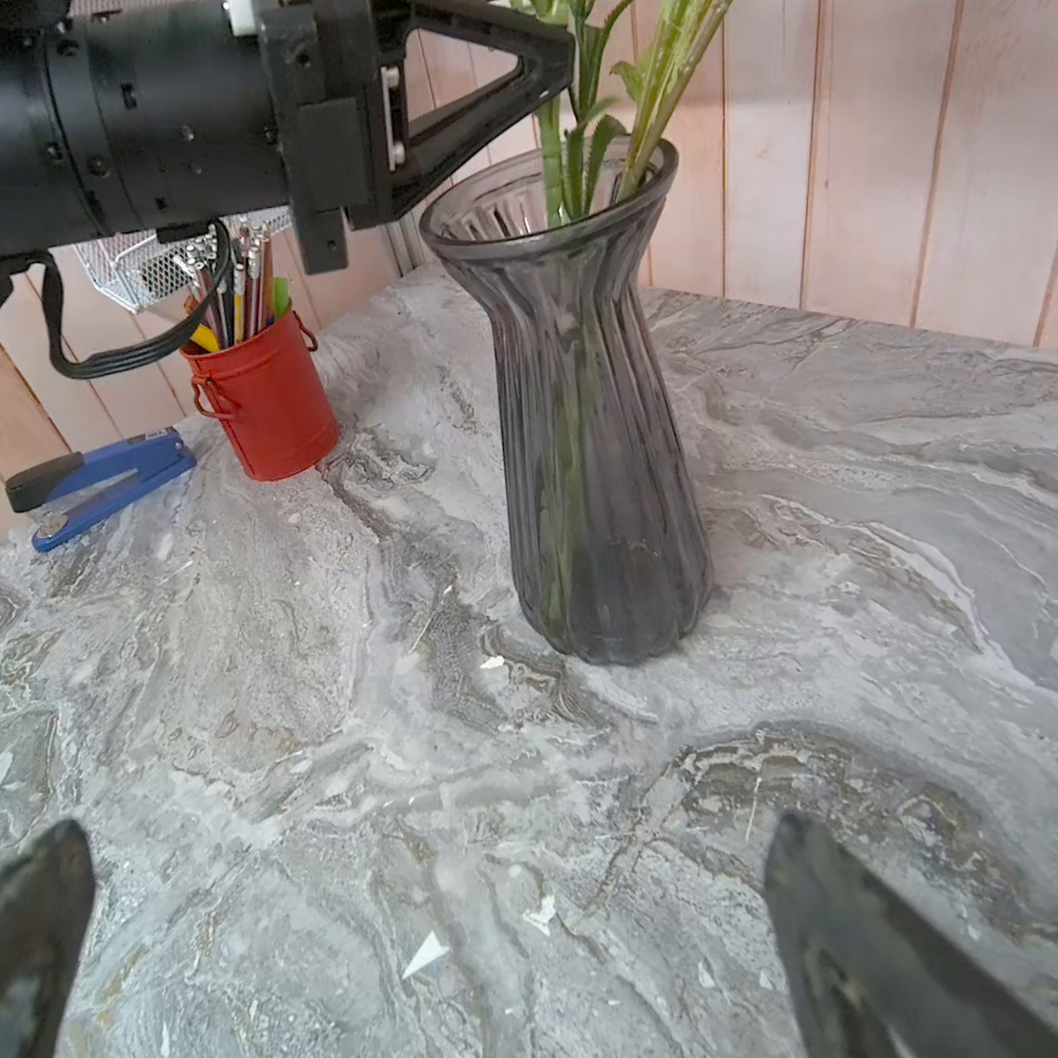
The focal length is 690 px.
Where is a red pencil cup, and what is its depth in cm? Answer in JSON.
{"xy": [259, 387], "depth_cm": 54.2}
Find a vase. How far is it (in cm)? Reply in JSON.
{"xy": [607, 537], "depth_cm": 28.6}
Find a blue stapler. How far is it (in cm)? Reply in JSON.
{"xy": [150, 460], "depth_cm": 62.8}
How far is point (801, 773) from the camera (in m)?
0.285
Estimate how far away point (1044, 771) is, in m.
0.260
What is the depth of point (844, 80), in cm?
44.9
